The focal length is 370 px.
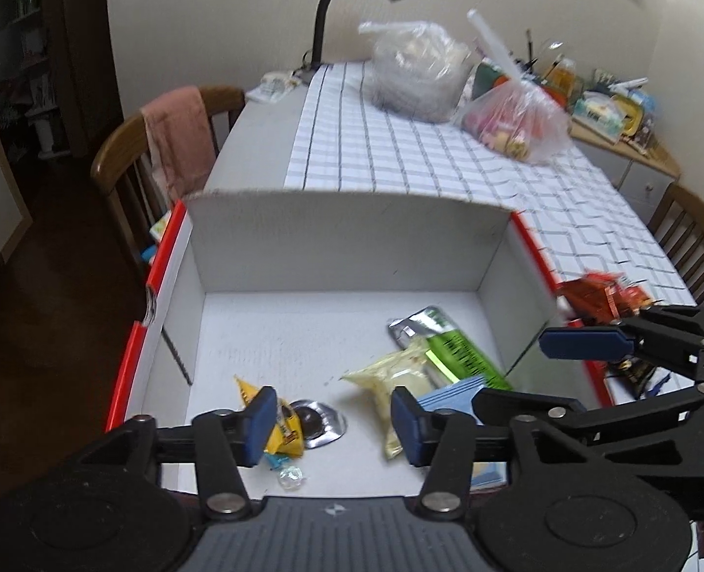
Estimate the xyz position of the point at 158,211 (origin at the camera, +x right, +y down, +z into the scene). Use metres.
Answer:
(-0.409, -0.165, 0.692)

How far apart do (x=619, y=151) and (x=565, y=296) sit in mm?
852

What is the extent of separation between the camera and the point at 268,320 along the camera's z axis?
1.041 ft

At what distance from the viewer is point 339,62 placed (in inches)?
34.75

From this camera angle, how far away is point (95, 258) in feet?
4.301

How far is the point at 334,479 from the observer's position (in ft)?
0.754

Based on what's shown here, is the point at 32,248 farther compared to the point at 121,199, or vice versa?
the point at 32,248

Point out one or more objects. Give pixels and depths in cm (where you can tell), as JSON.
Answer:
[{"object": "pink towel", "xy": [176, 132], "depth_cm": 65.9}, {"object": "pale yellow bag", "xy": [395, 380]}, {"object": "yellow packet", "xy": [285, 424]}, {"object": "green bar", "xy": [456, 348], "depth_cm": 29.1}, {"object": "white cardboard box", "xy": [338, 239], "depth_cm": 30.5}]

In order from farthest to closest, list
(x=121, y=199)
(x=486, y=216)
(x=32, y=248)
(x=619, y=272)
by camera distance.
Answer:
(x=32, y=248)
(x=121, y=199)
(x=619, y=272)
(x=486, y=216)

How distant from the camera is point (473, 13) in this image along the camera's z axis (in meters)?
0.429

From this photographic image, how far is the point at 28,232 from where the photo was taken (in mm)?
1392

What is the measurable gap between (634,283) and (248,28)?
107.6 cm

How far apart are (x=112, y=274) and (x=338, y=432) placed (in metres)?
1.400

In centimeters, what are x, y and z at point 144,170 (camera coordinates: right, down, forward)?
(-41.6, -24.2, 63.4)

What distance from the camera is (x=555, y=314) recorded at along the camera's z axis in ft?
0.771

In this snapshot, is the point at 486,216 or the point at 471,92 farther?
the point at 471,92

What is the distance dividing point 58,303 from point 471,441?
158.4 centimetres

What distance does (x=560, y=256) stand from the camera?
17.24 inches
